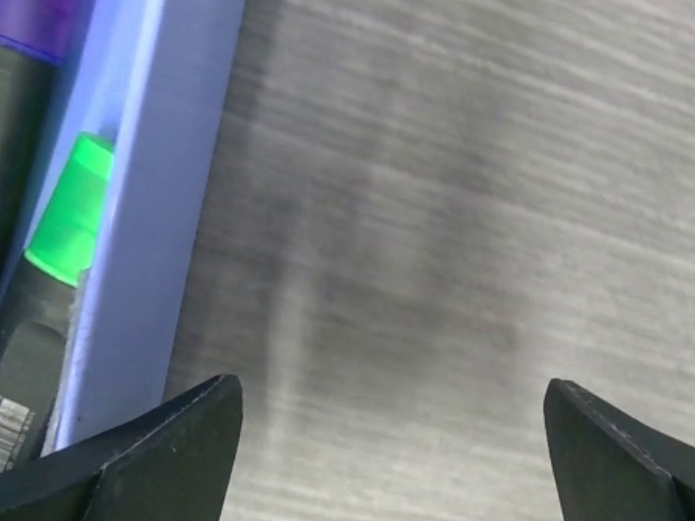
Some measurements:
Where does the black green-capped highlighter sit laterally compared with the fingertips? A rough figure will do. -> left 9 centimetres
